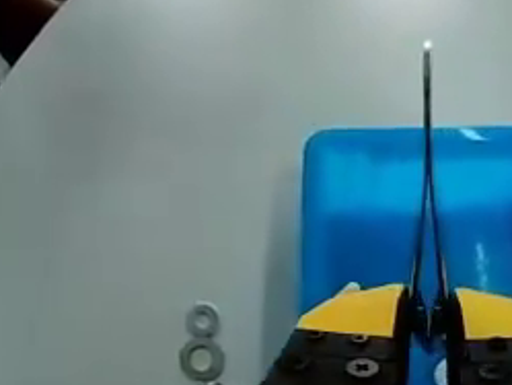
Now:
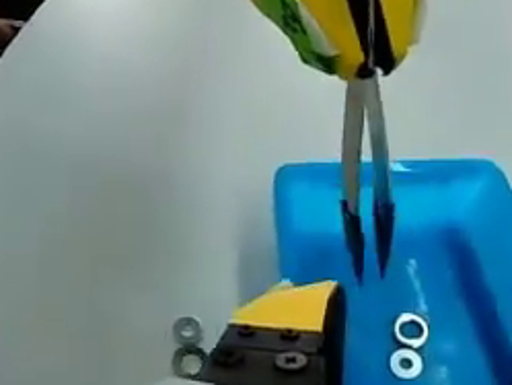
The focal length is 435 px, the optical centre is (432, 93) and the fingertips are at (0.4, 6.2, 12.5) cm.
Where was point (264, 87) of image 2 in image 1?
[329, 52]
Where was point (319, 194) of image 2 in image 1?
[357, 166]
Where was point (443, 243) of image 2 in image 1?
out of view
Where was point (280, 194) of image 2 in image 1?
[312, 164]
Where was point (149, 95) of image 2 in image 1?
[193, 65]
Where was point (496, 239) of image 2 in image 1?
out of view
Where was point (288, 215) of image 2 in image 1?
[320, 188]
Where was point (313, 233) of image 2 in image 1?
[348, 210]
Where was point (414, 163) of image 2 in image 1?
[486, 130]
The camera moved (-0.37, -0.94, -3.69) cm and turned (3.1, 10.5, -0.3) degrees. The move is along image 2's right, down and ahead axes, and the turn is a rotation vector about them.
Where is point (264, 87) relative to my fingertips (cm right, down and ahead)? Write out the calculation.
Match in image 1: (329, 52)
Lens distortion: too large to triangulate
Depth: about 31.9 cm
Right of the camera: about -13.0 cm
Down from the camera: about -0.5 cm
Offset = (right, down, depth) - fingertips = (-13.0, -0.5, 31.9) - (0.4, 6.2, 12.5) = (-13.4, -6.7, 19.4) cm
Between the fingers? no
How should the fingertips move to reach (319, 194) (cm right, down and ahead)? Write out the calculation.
Match in image 1: (357, 166)
Lens distortion: too large to triangulate
Depth: about 20.8 cm
Right of the camera: about -5.6 cm
Down from the camera: about 5.0 cm
Offset = (right, down, depth) - fingertips = (-5.6, 5.0, 20.8) - (0.4, 6.2, 12.5) = (-6.0, -1.2, 8.3) cm
Between the fingers? no
